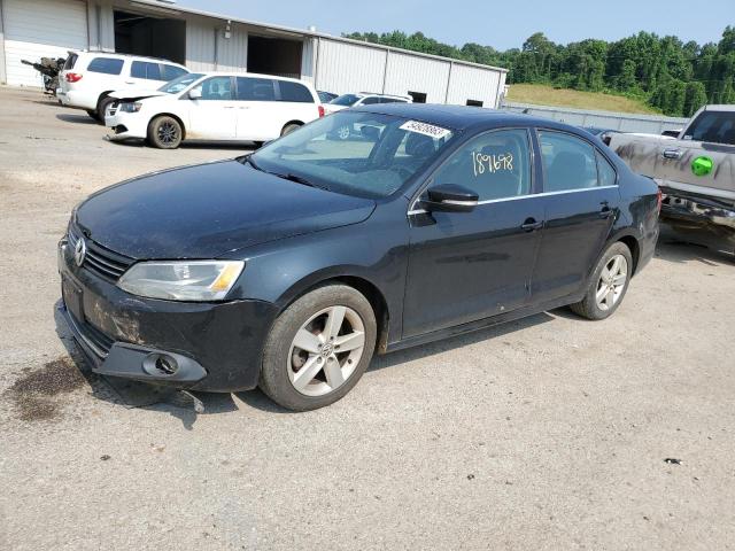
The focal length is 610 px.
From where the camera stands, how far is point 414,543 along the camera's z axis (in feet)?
8.18

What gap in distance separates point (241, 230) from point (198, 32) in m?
28.9

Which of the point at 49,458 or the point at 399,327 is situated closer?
the point at 49,458

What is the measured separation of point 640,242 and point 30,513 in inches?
193

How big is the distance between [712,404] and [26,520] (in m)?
3.94

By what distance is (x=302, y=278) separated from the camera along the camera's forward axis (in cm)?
305

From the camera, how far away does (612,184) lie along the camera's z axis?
505cm

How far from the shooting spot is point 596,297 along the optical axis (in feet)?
17.0

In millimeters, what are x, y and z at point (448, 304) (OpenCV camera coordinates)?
(510, 184, 3857)

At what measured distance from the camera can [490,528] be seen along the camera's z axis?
264cm

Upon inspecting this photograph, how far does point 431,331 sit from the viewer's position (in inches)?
151

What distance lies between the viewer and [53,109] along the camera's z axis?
1933 cm

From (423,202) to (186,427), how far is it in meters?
1.80

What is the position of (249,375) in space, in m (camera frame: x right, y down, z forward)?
(-0.59, 0.50, 3.06)

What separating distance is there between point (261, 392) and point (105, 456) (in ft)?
3.05

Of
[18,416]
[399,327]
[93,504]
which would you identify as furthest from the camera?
[399,327]

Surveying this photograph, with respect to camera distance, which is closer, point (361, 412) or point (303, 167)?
point (361, 412)

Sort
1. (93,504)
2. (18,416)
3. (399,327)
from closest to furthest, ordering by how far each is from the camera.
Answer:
1. (93,504)
2. (18,416)
3. (399,327)

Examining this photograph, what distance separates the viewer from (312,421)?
329 centimetres

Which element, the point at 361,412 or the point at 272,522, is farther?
the point at 361,412

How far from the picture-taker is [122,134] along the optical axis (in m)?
13.0

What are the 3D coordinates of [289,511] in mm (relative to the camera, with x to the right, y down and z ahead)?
(-329, 1003, 2604)

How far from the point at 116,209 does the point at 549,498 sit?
2.72 meters
